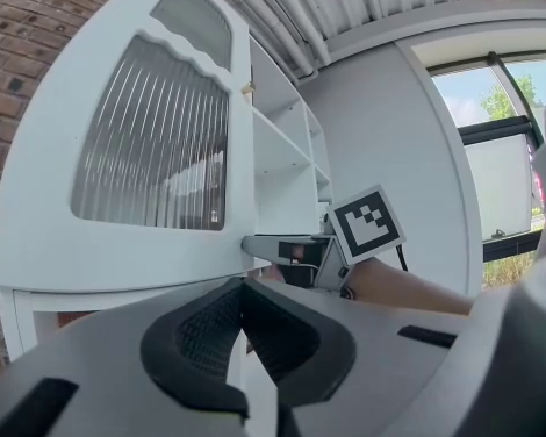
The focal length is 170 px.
**Question:** What's nearer the camera in this picture, the point at (146, 136) or the spot at pixel (316, 62)?
**Answer:** point at (146, 136)

**Question:** The spot at pixel (234, 251) and the point at (146, 136): distance, in mm?
**Answer:** 185

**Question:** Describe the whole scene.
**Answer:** A white cabinet with a ribbed glass panel stands on the left, with white open shelves beside it and a brick wall at the far left. A person's arm reaches in with a device that carries a black and white square marker, while dark gripper fingers fill the bottom of the view. On the right there is a white wall and a window with greenery outside.

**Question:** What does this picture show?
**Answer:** A wrist or hand-held camera view shows a gripper in front of a white cabinet with a ribbed glass door, with another device bearing a black and white square marker near the cabinet's edge.

**Question:** Figure out the depth difference between the spot at pixel (254, 41) and the closer spot at pixel (234, 251)
Answer in mm.
**Answer:** 136

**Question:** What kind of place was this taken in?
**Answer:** It is an indoor space with a brick wall, a white wall and a window.

